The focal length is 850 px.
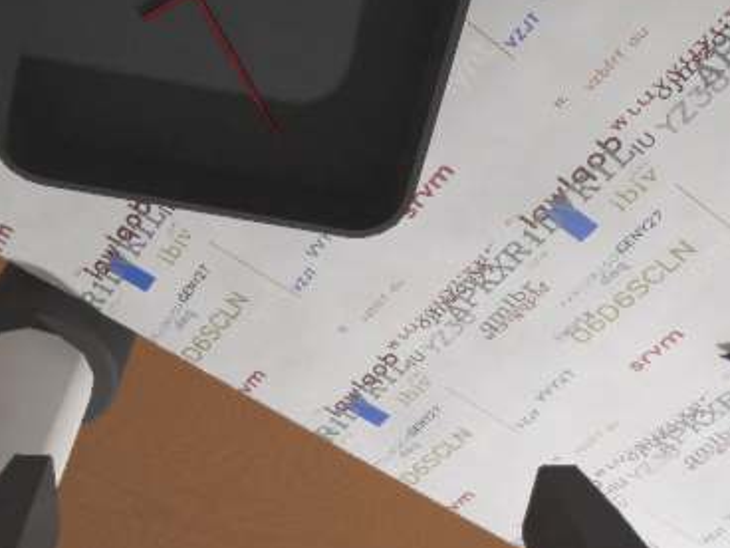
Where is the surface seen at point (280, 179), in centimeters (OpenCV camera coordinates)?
(-4.1, -4.5, 41.0)

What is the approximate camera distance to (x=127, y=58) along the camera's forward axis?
0.376 meters

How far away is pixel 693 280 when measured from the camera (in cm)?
45.0

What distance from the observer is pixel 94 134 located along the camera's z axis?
395 millimetres

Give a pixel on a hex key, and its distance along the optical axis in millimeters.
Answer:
(223, 40), 370 millimeters

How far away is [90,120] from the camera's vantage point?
1.284 ft

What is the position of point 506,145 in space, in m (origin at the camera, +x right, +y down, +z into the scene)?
(0.065, -0.059, 0.407)

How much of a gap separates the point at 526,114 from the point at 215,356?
0.210m

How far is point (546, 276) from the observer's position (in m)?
0.447

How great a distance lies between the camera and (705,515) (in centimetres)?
54.6

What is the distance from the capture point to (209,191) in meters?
0.387

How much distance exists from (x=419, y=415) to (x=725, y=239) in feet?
0.604

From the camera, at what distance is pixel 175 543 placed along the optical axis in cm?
153.9
